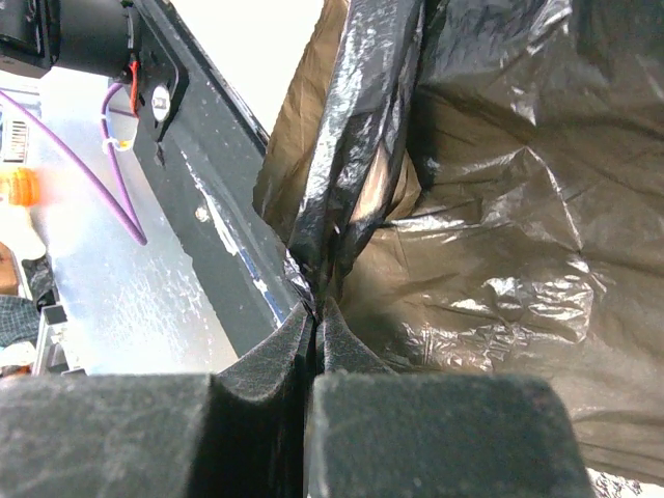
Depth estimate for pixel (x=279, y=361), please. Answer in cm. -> 8.7
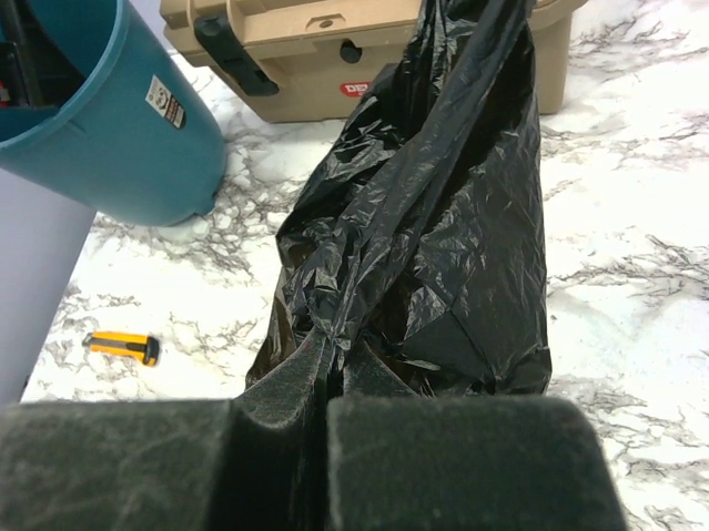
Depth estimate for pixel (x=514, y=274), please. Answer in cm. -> 15.4
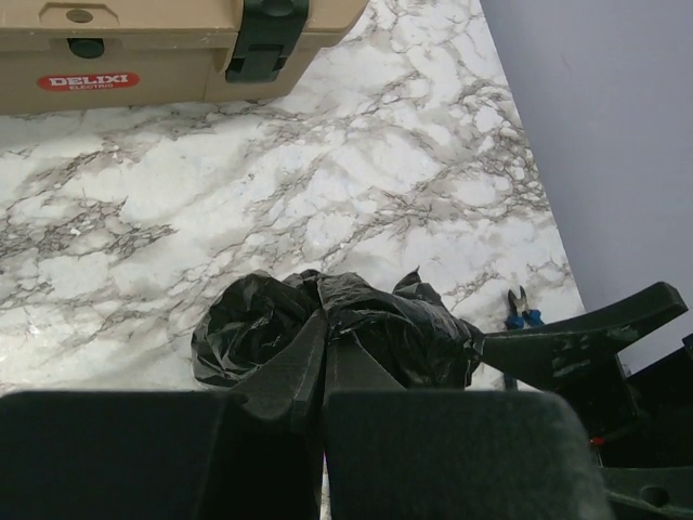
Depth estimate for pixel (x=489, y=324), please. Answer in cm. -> 59.8
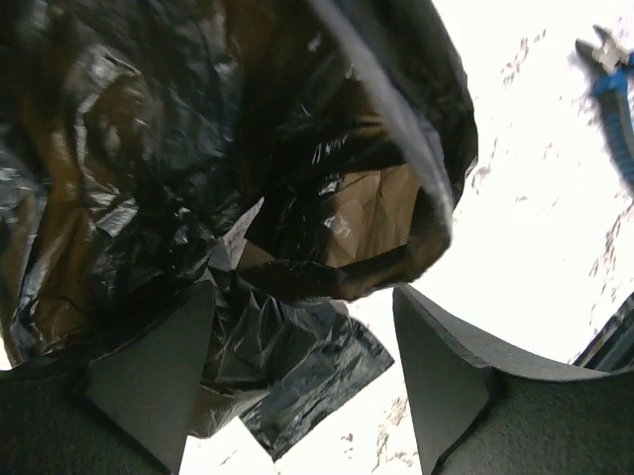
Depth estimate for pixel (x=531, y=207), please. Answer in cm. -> 32.0
